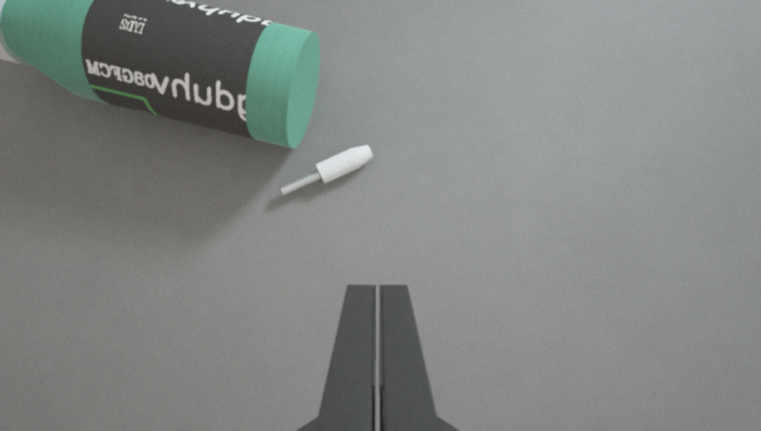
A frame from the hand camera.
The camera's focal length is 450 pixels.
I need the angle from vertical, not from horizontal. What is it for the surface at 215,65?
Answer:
Roughly 72 deg.
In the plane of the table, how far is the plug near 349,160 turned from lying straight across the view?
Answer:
Roughly 26 deg.
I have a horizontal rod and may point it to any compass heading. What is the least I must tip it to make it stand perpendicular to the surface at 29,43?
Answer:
Roughly 45 deg.
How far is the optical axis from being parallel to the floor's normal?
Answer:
Roughly 9 deg.
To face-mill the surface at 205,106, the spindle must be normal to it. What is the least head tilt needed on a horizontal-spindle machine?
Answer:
Roughly 33 deg.
